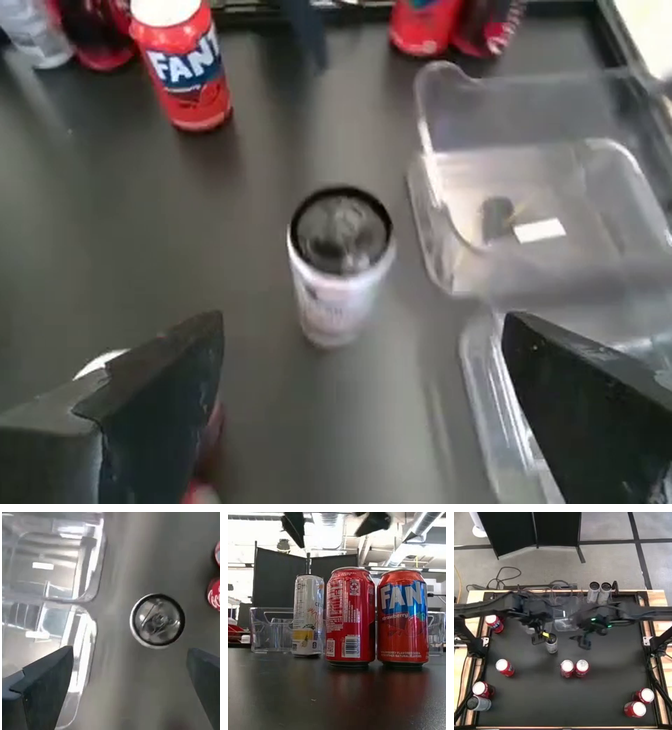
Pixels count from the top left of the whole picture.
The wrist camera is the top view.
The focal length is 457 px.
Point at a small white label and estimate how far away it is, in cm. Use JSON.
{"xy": [538, 230], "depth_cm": 41.6}
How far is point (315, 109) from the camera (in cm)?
47.6
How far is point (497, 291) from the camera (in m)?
0.39
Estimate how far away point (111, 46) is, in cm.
47.1
